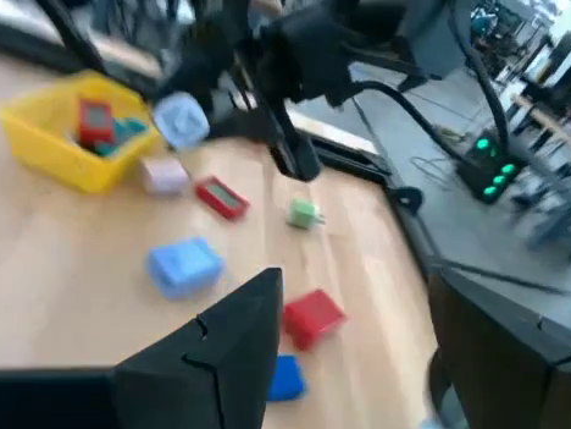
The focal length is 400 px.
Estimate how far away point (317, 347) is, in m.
0.402
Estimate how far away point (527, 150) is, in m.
3.475
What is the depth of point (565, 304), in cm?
272.4
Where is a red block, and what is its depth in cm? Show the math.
Pixel: (315, 315)
Edges: (288, 333), (331, 300)
Apparent span = sqrt((331 - 288)**2 + (333 - 300)**2) = 54 px
True span ~ 5.7 cm
Distance from the camera = focal length * true span / apparent span = 400 * 5.7 / 54 = 42.2 cm
